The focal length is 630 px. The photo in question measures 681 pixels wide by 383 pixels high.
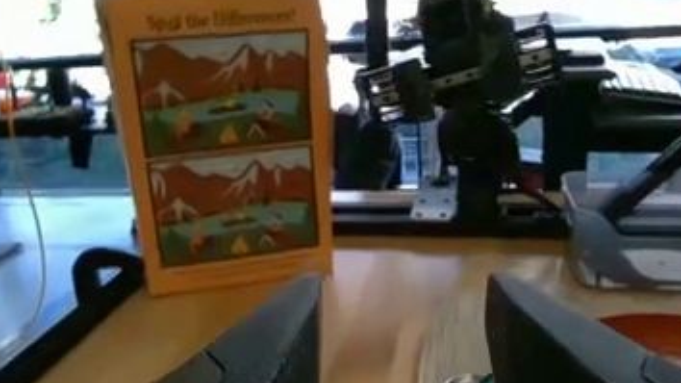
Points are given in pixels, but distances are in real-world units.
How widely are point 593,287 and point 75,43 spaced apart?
3.605 metres

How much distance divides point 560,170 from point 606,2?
2578mm

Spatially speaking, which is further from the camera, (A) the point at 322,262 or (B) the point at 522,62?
(A) the point at 322,262

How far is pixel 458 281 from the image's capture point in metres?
0.636

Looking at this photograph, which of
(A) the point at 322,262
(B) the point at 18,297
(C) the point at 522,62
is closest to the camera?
(C) the point at 522,62

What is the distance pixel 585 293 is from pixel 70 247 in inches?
118.14

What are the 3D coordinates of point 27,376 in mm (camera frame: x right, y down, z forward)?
(-255, 151, 508)

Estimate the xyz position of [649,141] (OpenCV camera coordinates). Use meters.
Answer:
(0.501, -0.081, 1.003)

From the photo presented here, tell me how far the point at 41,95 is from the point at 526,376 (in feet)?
8.742

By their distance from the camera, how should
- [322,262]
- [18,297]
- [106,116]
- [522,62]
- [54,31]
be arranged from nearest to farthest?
[522,62] < [322,262] < [106,116] < [18,297] < [54,31]

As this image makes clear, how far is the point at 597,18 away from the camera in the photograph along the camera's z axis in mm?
3253

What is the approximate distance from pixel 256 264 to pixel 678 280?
16.24 inches

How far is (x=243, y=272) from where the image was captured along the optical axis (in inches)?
25.88

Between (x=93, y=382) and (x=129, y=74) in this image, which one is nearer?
(x=93, y=382)

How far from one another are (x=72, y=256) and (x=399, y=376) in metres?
2.883

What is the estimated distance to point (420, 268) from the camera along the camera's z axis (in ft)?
2.209

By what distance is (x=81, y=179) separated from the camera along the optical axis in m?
3.726

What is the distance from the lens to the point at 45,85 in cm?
244.6

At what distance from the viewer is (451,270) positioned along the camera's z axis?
66.3 cm

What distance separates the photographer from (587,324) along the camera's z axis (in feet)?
0.275

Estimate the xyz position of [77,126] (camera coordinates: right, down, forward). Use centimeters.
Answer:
(-93.0, -23.1, 220.2)

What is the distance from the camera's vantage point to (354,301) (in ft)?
2.015

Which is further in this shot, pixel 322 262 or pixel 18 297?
pixel 18 297
